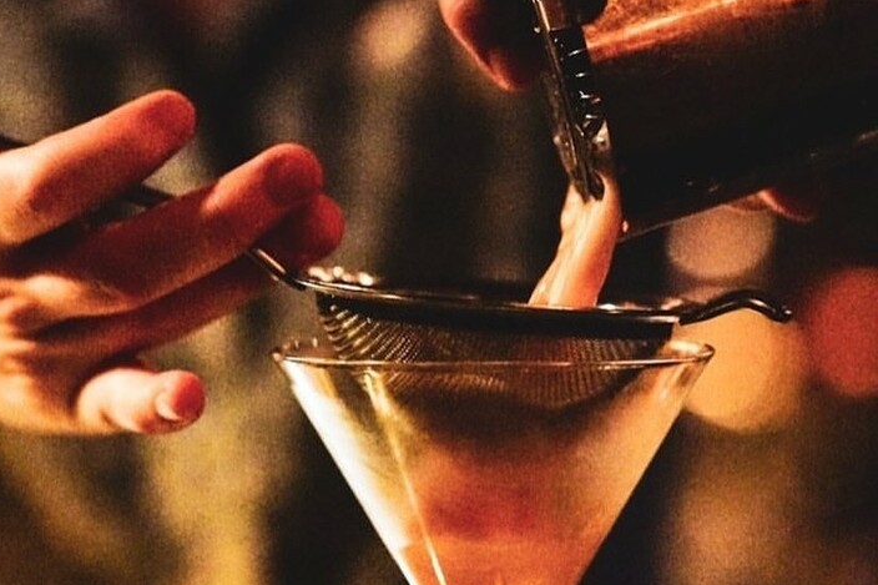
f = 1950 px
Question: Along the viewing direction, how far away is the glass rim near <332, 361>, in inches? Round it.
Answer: about 17 inches

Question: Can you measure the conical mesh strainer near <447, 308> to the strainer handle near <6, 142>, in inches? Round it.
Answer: about 5 inches

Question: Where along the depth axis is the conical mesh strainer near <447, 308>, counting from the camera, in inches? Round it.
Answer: about 18 inches

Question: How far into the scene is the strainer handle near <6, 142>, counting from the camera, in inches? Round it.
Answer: about 19 inches

